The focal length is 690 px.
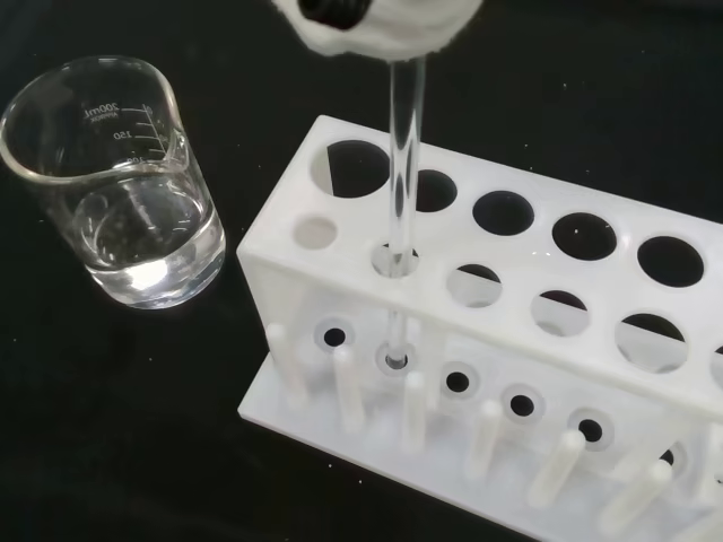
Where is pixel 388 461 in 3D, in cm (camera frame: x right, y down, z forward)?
(0.9, 7.8, 28.3)

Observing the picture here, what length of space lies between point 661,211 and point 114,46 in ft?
1.124

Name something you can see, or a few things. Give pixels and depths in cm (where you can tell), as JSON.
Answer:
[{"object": "clear glass rod", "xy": [402, 146]}, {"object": "white test tube rack", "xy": [531, 339], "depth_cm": 21.5}, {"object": "glass beaker", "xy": [119, 186]}]

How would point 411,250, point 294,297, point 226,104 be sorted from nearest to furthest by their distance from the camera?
1. point 411,250
2. point 294,297
3. point 226,104

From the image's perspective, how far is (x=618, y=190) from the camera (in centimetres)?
35.6

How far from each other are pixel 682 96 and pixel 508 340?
0.815ft

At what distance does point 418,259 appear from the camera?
0.234 meters

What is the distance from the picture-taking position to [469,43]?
420 mm

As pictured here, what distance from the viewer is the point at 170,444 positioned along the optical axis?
0.971 ft

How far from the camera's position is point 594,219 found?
24.4 cm

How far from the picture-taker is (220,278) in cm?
33.8

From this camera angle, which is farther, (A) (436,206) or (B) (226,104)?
(B) (226,104)

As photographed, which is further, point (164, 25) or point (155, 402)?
point (164, 25)

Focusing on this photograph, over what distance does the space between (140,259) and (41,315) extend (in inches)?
2.88

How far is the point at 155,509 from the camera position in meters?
0.282

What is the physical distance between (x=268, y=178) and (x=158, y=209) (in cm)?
10.1

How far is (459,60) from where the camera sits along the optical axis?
0.412m

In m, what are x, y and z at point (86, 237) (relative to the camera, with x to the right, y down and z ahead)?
(-0.113, -0.014, 0.281)
